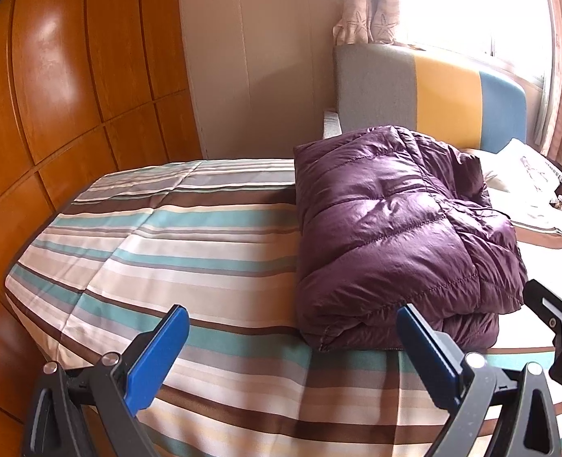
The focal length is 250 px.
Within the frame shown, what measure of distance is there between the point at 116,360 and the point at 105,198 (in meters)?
0.65

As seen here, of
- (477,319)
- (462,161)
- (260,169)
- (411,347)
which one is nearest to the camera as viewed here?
(411,347)

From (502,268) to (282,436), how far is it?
0.23 meters

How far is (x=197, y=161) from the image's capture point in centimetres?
62.5

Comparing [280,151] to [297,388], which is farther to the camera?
[280,151]

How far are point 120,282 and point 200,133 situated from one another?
1.55m

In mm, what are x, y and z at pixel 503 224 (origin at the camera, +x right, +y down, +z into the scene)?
(217, -7, 174)

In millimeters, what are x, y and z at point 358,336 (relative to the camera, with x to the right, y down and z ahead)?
(64, 91, 190)

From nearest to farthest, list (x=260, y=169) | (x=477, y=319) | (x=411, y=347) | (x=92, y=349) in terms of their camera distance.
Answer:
(x=411, y=347), (x=477, y=319), (x=92, y=349), (x=260, y=169)

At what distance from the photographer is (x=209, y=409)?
0.17 meters

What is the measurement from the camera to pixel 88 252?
376 millimetres

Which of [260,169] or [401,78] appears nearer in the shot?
[260,169]

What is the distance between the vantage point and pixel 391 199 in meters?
0.24

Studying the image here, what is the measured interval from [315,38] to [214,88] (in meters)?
0.70

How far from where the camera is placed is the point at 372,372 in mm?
183

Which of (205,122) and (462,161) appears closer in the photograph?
(462,161)

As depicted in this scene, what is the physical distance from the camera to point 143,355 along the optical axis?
68 millimetres

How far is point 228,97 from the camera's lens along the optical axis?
56.14 inches

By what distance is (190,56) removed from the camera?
50.01 inches

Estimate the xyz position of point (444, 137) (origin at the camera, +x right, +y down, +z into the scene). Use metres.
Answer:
(0.778, -0.443, 0.959)

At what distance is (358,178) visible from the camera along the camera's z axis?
27.1 centimetres

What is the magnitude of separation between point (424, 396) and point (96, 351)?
0.35 metres

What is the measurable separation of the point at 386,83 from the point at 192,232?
1057 mm
